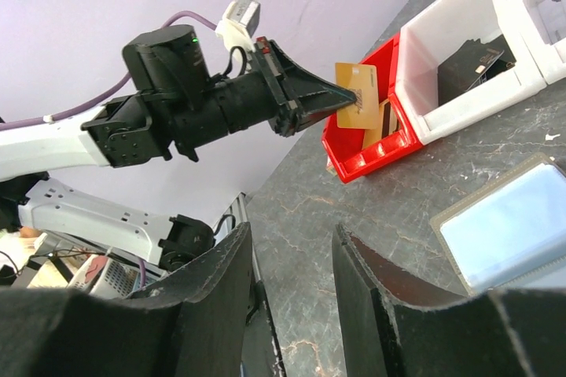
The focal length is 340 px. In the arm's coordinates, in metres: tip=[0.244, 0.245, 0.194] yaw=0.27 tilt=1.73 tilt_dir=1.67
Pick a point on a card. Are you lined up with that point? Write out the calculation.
Card: at (358, 115)
Where the gripper would land if lowered vertically: (495, 365)
Error right in the picture: about -0.002 m
Error up in the picture: about 0.273 m
Picture right, in the arm's axes = (cos(yaw), sin(yaw)) = (cos(0.27), sin(0.27)) = (0.964, 0.267)
Picture up, in the arm's axes = (-sin(yaw), cos(yaw)) = (-0.267, 0.964)
Move = error right * picture right + error up * picture up = -0.002 * (0.964, 0.267) + 0.273 * (-0.267, 0.964) = (-0.075, 0.263) m
Target = tip + move = (0.244, 0.245) + (-0.075, 0.263) = (0.169, 0.508) m
Length of the move = sqrt((-0.075)^2 + 0.263^2) = 0.273 m
Lined up (within 0.02 m)? 0.273 >= 0.02, so no
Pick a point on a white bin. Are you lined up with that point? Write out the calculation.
White bin: at (455, 21)
Where the gripper would land if lowered vertically: (495, 365)
Error right in the picture: about 0.148 m, after correcting for the viewing angle (in raw pixels, the point is left of the landing spot)
Error up in the picture: about 0.354 m
Picture right, in the arm's axes = (cos(yaw), sin(yaw)) = (cos(0.27), sin(0.27)) = (0.964, 0.267)
Picture up, in the arm's axes = (-sin(yaw), cos(yaw)) = (-0.267, 0.964)
Move = error right * picture right + error up * picture up = 0.148 * (0.964, 0.267) + 0.354 * (-0.267, 0.964) = (0.048, 0.381) m
Target = tip + move = (0.244, 0.245) + (0.048, 0.381) = (0.292, 0.626) m
Length of the move = sqrt(0.048^2 + 0.381^2) = 0.384 m
Lined up (within 0.02 m)? 0.384 >= 0.02, so no
